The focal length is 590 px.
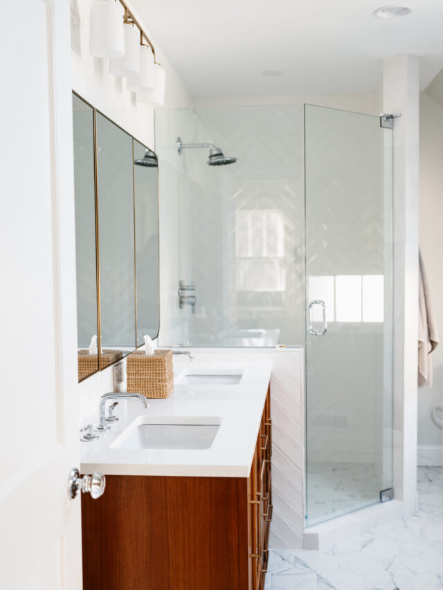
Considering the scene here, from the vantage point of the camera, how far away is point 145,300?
259 centimetres

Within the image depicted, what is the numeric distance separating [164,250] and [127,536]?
165 cm

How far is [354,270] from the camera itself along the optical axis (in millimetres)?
3021

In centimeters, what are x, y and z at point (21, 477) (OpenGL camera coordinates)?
(-31, -29, -92)

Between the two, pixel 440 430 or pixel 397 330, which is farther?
pixel 440 430

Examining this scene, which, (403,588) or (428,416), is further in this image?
(428,416)

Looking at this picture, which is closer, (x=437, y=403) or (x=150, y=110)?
(x=150, y=110)

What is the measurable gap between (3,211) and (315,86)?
10.7ft

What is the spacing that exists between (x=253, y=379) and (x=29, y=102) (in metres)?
1.71

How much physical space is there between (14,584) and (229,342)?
84.8 inches

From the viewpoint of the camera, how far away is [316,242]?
2.93 metres

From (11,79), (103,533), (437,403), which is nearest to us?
(11,79)

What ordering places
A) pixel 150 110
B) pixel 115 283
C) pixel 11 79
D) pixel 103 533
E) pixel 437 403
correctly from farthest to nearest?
pixel 437 403
pixel 150 110
pixel 115 283
pixel 103 533
pixel 11 79

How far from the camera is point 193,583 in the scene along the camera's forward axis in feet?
4.70

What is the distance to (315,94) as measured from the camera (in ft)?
12.9

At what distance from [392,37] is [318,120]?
55 centimetres

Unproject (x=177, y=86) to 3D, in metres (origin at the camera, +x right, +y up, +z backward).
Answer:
(-0.25, 1.20, -3.37)

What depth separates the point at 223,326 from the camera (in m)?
3.00

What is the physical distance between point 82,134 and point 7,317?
3.62ft

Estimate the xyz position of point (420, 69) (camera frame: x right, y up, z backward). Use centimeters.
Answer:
(115, 131, -340)

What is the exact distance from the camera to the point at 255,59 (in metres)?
3.16

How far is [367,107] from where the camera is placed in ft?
12.9

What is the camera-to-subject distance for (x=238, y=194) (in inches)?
117
